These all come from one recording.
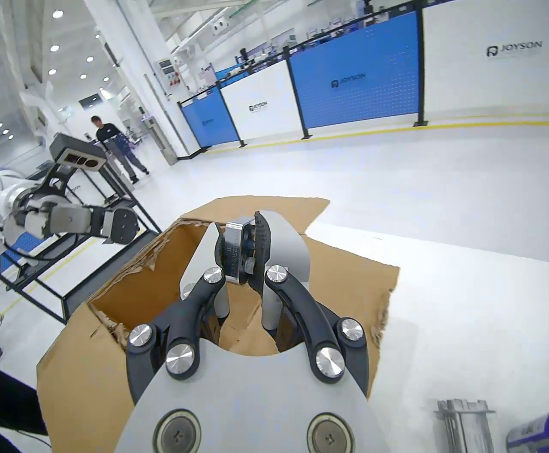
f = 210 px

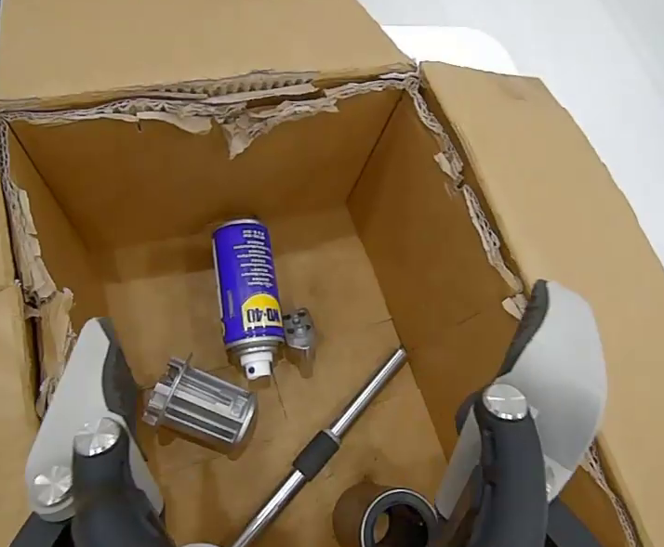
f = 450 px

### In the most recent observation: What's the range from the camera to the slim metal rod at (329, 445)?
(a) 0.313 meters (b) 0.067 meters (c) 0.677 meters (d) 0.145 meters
(a) 0.313 meters

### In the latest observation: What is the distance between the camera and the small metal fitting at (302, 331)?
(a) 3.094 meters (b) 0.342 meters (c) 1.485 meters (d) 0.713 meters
(b) 0.342 meters

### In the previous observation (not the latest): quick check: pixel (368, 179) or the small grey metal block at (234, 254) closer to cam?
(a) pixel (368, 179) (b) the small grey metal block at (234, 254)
(b) the small grey metal block at (234, 254)

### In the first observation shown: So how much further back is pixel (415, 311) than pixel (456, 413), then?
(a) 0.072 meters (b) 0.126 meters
(b) 0.126 meters

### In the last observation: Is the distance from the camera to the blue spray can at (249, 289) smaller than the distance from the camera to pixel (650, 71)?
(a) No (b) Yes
(b) Yes

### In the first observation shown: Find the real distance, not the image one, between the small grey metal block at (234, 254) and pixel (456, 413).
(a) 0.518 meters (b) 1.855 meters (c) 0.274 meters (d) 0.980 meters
(c) 0.274 meters

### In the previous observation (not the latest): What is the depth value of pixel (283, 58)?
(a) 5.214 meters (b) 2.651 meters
(b) 2.651 meters

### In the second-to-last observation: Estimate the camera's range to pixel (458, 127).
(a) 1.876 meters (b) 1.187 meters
(a) 1.876 meters

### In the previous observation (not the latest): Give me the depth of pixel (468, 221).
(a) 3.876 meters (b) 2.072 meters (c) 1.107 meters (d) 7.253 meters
(c) 1.107 meters

